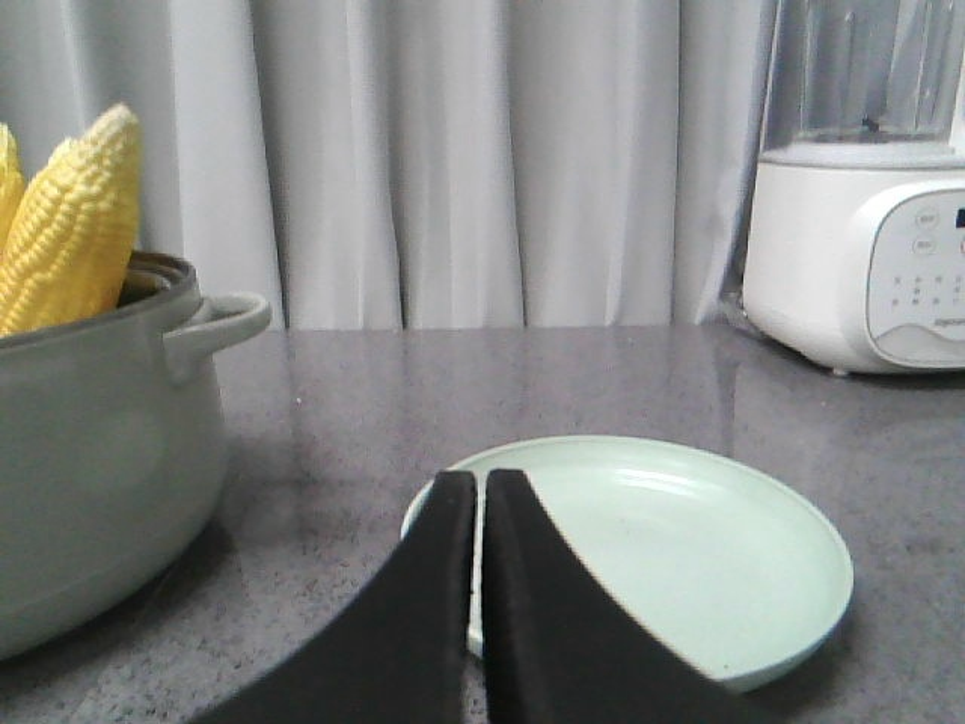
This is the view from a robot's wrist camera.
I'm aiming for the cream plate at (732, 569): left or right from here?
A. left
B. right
B.
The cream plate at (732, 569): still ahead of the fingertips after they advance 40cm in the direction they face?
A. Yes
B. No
B.
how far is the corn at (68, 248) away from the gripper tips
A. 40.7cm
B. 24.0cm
B.
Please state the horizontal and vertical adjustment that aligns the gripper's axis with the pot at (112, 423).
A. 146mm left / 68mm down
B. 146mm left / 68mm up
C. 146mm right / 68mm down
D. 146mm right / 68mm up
A.
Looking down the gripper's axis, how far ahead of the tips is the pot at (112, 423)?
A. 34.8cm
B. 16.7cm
B.
